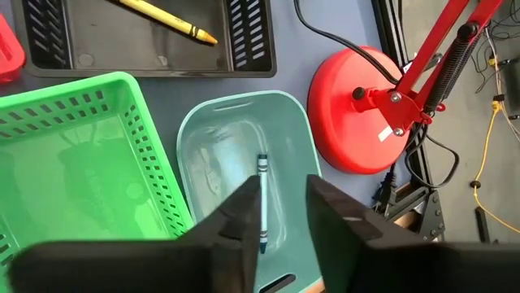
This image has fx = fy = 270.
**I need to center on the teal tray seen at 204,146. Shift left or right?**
left

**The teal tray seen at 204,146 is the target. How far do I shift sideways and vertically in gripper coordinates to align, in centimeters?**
left by 6, then down by 3

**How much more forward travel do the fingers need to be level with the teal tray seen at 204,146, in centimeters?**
12

